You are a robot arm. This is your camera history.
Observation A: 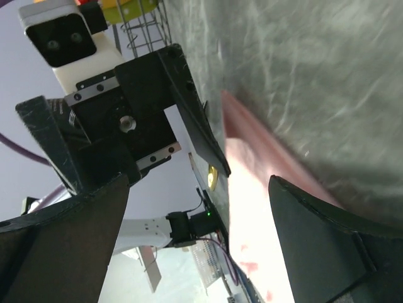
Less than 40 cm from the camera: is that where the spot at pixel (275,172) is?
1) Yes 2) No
1) Yes

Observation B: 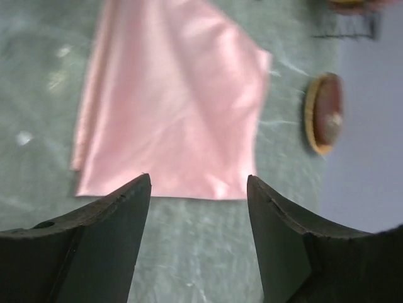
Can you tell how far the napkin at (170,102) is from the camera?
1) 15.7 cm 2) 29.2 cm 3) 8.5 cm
2) 29.2 cm

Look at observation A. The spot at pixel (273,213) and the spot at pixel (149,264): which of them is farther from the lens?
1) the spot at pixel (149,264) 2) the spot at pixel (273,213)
1) the spot at pixel (149,264)

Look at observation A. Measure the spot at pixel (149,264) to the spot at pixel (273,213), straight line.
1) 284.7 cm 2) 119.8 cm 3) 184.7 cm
2) 119.8 cm

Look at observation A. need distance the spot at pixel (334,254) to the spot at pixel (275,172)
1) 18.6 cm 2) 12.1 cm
2) 12.1 cm

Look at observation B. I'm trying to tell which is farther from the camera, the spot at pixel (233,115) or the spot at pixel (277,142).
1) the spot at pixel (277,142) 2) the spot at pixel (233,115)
1) the spot at pixel (277,142)

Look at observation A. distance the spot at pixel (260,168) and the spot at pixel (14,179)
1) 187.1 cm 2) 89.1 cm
2) 89.1 cm

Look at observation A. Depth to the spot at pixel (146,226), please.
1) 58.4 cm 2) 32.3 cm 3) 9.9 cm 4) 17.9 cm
1) 58.4 cm

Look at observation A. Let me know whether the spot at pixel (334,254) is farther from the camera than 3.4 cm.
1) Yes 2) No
1) Yes

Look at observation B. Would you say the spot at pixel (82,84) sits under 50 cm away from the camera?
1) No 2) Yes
2) Yes

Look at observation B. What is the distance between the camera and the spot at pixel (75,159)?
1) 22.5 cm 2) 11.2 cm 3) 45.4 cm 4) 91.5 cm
1) 22.5 cm

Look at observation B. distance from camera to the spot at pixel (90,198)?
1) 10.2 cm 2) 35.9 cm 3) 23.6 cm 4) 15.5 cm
3) 23.6 cm

